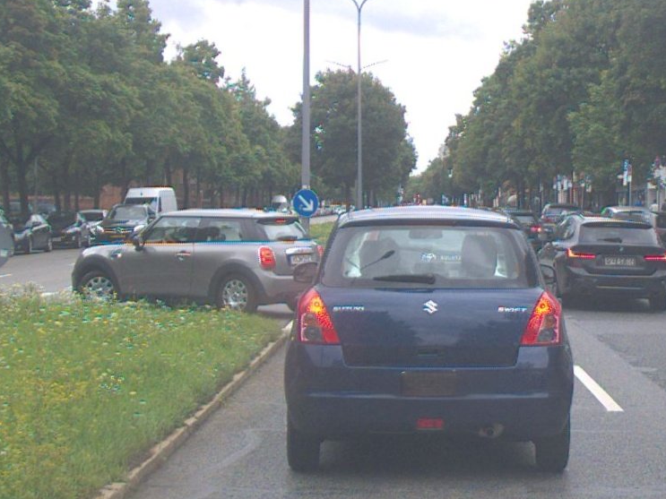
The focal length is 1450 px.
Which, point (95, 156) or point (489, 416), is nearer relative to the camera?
point (489, 416)

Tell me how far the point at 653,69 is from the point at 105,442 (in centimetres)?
3481

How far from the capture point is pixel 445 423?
808 cm

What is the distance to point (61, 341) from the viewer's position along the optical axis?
42.5 feet

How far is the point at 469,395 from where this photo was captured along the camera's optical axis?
8.00 m

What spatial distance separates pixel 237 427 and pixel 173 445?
1.24 m

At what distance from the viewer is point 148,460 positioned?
27.1 feet

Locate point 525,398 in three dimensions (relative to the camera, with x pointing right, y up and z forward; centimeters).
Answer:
(107, -79, 799)

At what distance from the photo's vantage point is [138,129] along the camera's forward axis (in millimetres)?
79553

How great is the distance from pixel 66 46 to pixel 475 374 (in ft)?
172

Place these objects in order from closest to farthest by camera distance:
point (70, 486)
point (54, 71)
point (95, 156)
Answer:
point (70, 486) < point (54, 71) < point (95, 156)

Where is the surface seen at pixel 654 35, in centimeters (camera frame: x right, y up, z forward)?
(878, 557, 3881)

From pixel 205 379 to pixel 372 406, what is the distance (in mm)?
3090

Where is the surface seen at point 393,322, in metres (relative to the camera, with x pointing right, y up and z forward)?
(0.34, -0.39, 8.08)

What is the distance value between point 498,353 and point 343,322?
0.88 metres

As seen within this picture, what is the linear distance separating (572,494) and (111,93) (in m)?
56.9

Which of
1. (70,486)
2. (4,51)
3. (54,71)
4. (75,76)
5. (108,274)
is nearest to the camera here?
(70,486)

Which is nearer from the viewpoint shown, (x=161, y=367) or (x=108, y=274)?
(x=161, y=367)

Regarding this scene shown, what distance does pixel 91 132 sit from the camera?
2454 inches

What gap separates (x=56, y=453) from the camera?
6932 mm

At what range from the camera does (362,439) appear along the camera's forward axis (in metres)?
8.50

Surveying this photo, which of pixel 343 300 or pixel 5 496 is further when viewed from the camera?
pixel 343 300

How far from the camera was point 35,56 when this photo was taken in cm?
5558
